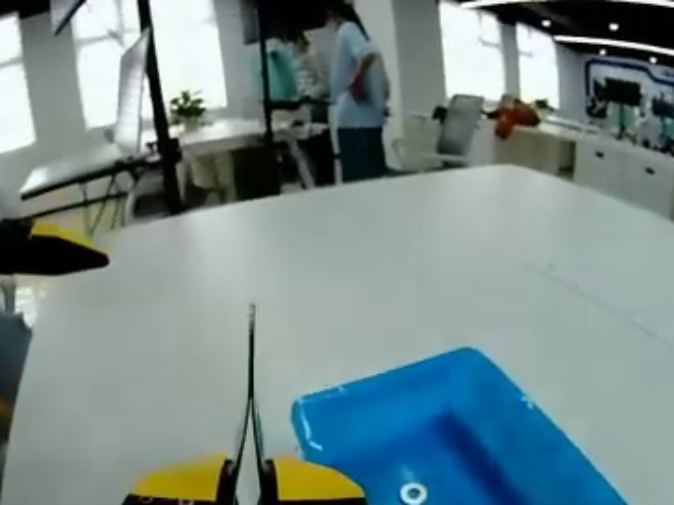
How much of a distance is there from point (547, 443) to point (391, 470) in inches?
3.59

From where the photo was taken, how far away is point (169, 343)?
31.4cm

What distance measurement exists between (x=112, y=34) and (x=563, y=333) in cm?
446.7

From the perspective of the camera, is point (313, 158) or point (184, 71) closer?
point (313, 158)

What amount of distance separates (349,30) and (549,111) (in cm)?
398.6

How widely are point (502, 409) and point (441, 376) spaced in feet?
0.147

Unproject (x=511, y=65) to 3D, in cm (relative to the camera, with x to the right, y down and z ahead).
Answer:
(303.8, -299.6, 545.6)

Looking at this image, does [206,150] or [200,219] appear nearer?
[200,219]

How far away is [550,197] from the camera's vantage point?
2.542ft

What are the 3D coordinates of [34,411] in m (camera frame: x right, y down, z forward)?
(-0.225, 0.125, 0.214)

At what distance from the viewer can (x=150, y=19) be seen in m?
0.683

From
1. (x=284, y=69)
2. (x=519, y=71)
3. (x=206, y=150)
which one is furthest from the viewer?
(x=519, y=71)

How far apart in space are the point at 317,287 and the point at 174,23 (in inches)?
169.35

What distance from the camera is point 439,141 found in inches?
86.36

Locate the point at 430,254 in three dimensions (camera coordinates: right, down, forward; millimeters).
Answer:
(120, 2, 490)

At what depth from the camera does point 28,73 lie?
2765mm

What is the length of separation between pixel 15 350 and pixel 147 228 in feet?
1.213

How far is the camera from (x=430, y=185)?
32.33 inches

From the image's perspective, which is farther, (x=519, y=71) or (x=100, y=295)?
(x=519, y=71)

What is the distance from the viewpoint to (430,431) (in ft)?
0.746

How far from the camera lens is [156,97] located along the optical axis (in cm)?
75.7

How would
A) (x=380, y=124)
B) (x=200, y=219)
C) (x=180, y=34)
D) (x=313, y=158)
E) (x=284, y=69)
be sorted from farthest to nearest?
(x=180, y=34) > (x=313, y=158) > (x=380, y=124) > (x=284, y=69) > (x=200, y=219)

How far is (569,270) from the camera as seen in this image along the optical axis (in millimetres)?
446
